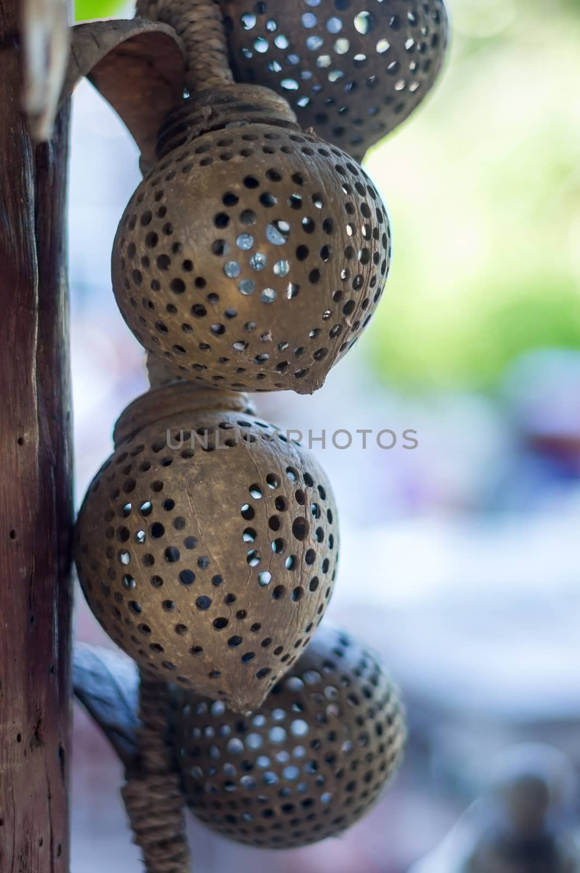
<question>What distance separates the coconut shell lamp @ (207, 544) from the camera?</question>
<answer>approximately 0.566 m</answer>
<question>In this image, is the coconut shell lamp @ (207, 544) narrower than 0.3 m?</question>
<answer>yes</answer>
